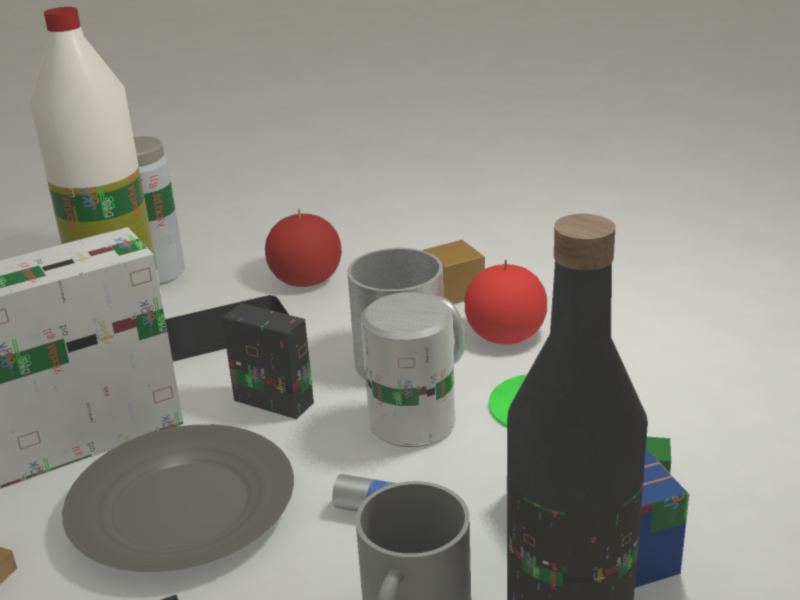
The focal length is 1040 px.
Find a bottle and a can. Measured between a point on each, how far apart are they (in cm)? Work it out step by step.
Bottle: at (576, 439), depth: about 53.8 cm
Can: at (409, 368), depth: about 82.1 cm
Gap in the image plane: about 8.6 cm
Depth gap = 82.1 - 53.8 = 28.3 cm
Straight-line distance = sqrt(gap in the image plane^2 + depth gap^2) = sqrt(8.6^2 + 28.3^2) = 29.6 cm
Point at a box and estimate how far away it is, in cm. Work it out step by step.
Position in the image: (268, 360)
Opposite edges: (262, 308), (273, 412)
Span in pixels = sqrt((273 - 262)^2 + (412 - 308)^2) = 105 px
True span: about 9.3 cm
Depth = focal length * true span / span in pixels = 1040 * 9.3 / 105 = 92.1 cm
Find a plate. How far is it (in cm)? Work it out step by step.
Position in the image: (178, 498)
Opposite edges: (63, 525), (292, 471)
Span in pixels = sqrt((292 - 63)^2 + (525 - 471)^2) = 235 px
True span: about 17.4 cm
Depth = focal length * true span / span in pixels = 1040 * 17.4 / 235 = 77.0 cm
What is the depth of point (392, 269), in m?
0.977
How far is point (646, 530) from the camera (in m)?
0.689
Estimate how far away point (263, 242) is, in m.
1.226
